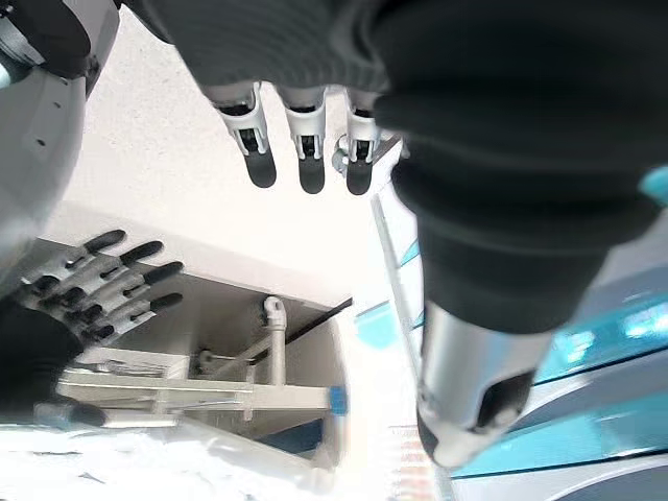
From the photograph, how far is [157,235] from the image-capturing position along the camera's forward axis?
3.568 ft

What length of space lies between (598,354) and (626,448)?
0.085 m

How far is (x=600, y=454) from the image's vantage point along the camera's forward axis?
31.0cm

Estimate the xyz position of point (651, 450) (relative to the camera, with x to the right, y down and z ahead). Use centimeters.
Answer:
(28.3, 15.1, 28.2)

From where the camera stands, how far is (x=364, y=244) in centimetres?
123.9

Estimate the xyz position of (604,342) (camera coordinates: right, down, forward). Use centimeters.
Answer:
(28.1, 6.7, 33.0)

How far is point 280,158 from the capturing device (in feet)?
2.957

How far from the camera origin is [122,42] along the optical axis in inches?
25.97

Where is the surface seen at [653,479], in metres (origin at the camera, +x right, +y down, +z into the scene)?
(0.281, 0.175, 0.278)

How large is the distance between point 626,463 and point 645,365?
90mm

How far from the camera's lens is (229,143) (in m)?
0.855

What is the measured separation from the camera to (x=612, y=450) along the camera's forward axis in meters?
0.303

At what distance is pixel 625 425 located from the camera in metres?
0.300

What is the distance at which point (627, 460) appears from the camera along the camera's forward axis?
29.3 centimetres
